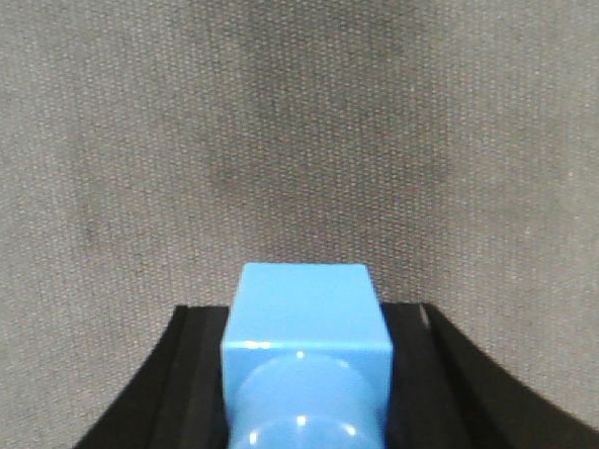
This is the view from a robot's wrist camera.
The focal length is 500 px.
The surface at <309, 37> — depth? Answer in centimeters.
That's 15.9 cm.
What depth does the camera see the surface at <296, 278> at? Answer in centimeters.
Close to 10.8 cm.
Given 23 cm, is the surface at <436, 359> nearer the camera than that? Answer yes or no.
yes
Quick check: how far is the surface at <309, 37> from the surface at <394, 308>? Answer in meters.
Estimated: 0.096 m.
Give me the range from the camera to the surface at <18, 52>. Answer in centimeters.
Depth: 16.2 cm.
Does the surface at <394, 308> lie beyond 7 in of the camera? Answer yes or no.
no
